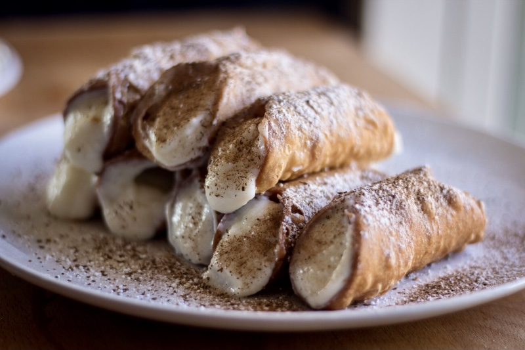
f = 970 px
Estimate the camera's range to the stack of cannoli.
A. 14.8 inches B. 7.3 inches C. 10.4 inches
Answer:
A
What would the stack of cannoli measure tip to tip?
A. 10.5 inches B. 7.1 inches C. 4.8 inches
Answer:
B
